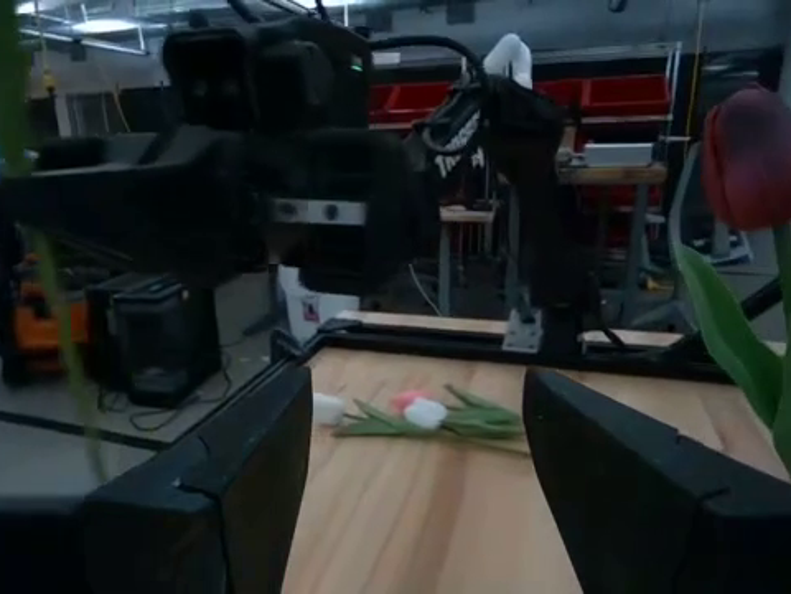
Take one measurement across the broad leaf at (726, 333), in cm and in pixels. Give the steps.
Real size ≈ 1.7 cm
Edges: (707, 348), (746, 320)
Apparent size = √((746 − 707)² + (348 − 320)²) = 48 px
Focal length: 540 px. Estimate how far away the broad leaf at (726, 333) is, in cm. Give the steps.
Distance = focal length × real size / apparent size = 540 × 1.7 / 48 = 19.1 cm
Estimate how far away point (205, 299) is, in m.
2.610
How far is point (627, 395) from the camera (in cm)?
67.8
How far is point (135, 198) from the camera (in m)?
0.191
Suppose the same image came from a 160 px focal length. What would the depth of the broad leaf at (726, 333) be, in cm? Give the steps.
Distance = focal length × real size / apparent size = 160 × 1.7 / 48 = 5.7 cm
